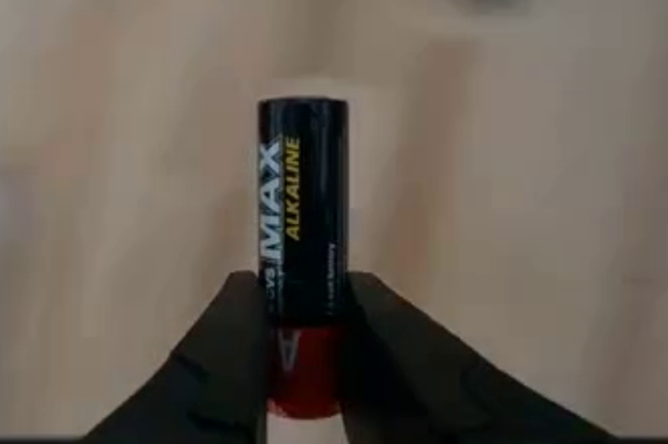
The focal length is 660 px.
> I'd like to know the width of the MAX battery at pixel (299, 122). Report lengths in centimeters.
Something like 1.2 centimeters.
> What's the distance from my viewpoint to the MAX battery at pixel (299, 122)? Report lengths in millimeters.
Its depth is about 91 millimeters.
